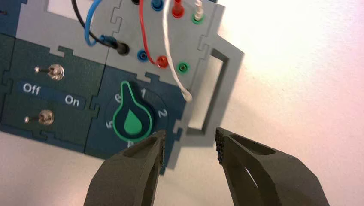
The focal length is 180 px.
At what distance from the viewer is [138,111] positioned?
0.190 meters

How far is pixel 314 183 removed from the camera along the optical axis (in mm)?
71

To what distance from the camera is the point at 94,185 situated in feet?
0.228

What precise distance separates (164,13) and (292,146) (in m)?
0.296

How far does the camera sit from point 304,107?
30.5 centimetres

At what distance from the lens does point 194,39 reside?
0.661ft

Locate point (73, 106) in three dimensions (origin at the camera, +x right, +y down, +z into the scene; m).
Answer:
(-0.121, 0.003, 0.208)

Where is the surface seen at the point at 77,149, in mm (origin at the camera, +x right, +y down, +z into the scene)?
(-121, 55, 216)

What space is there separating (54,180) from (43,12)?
0.739 feet

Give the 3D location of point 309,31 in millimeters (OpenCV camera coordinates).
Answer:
(210, -117, 291)

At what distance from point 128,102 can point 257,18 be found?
0.796 ft

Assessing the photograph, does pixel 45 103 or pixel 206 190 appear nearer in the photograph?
pixel 45 103

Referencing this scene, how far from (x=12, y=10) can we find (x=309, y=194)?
0.955 ft

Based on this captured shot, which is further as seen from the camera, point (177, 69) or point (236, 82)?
point (236, 82)

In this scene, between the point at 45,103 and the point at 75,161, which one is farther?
the point at 75,161

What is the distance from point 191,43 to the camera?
202mm

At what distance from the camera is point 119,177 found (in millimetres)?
71

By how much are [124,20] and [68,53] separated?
0.072 metres

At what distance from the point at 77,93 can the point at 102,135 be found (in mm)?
55

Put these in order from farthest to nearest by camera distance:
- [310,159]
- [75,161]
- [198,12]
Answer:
[310,159]
[75,161]
[198,12]

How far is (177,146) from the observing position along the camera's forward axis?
0.712 ft

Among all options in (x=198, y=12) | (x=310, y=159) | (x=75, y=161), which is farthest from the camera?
(x=310, y=159)

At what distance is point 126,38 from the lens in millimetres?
199
